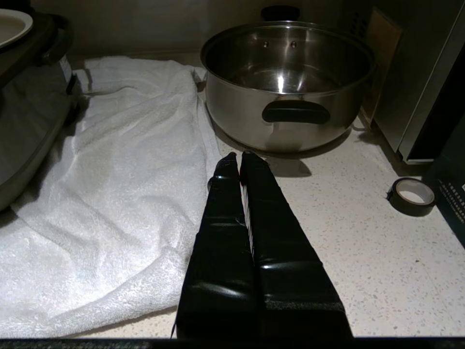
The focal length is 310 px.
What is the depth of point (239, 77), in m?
0.55
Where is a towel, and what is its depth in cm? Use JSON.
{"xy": [120, 160], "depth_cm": 46.0}
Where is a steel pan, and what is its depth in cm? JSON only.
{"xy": [287, 80], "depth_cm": 55.7}
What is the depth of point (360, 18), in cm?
52.5
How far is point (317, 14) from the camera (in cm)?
61.3
